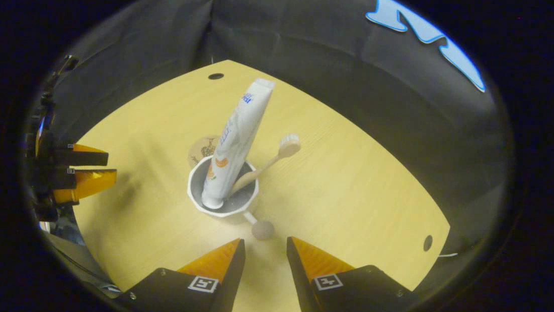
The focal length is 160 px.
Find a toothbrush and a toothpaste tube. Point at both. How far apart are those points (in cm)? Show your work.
Toothbrush: pixel (289, 148), depth ≈ 12.2 cm
Toothpaste tube: pixel (237, 136), depth ≈ 13.6 cm
Gap across the image ≈ 4.4 cm
Depth gap = 13.6 - 12.2 = 1.4 cm
Distance = √(gap across the image² + depth gap²) = √(4.4² + 1.4²) = 4.6 cm
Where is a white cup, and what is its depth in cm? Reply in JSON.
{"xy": [230, 214], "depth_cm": 14.7}
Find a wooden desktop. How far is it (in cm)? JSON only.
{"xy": [355, 191], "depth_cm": 27.9}
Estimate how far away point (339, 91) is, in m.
0.397
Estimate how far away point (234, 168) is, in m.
0.158
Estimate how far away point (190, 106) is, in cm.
36.7
